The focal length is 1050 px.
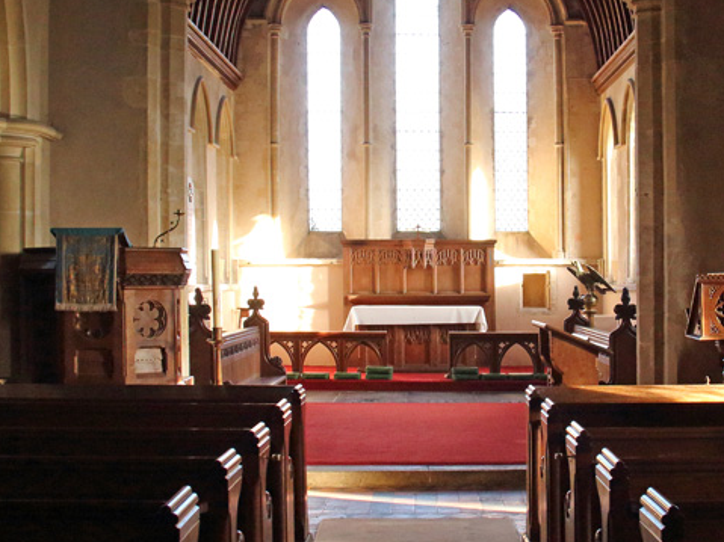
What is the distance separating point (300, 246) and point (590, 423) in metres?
11.9

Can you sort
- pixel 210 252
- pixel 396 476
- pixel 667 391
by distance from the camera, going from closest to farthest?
pixel 667 391, pixel 396 476, pixel 210 252

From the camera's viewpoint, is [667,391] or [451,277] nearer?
[667,391]

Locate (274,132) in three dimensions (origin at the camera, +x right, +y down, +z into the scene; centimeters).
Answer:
(-126, -202, 1545)

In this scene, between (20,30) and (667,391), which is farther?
(20,30)

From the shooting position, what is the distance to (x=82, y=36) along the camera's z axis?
8067 millimetres

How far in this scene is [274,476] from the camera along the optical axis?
151 inches

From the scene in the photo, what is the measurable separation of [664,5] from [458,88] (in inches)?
303

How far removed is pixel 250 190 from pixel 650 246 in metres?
8.46

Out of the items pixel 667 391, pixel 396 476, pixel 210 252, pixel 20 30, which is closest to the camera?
pixel 667 391

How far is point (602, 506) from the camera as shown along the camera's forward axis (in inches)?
111

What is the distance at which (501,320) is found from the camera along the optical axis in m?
15.2

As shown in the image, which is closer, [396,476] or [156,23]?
[396,476]

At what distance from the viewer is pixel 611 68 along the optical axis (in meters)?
13.8

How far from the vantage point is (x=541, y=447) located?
4262 mm

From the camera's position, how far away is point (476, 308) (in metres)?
13.5

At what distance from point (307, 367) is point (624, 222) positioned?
4.65 m

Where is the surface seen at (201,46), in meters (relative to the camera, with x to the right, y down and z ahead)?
(-1.85, -2.62, 12.49)

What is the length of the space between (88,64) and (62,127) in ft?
1.68

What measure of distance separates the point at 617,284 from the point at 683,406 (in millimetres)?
10282

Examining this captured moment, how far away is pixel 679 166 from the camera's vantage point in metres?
7.84

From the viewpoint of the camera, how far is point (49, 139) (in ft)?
25.7

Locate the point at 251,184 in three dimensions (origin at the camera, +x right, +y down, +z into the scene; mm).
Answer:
(-1578, -1243, 15412)
